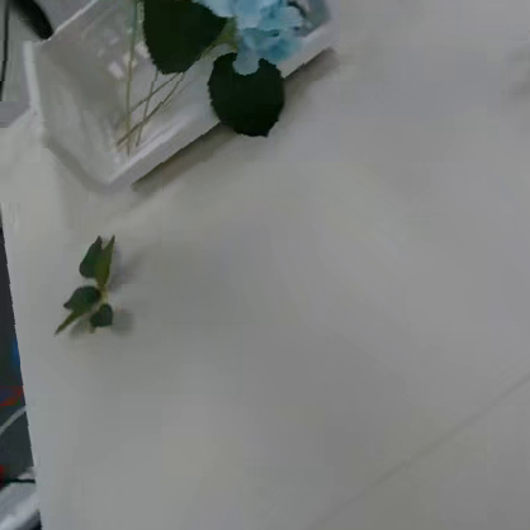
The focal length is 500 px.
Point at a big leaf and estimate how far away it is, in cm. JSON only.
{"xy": [256, 103], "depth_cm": 54.8}
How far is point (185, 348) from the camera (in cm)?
47.1
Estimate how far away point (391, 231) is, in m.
0.44
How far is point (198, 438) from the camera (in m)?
0.42
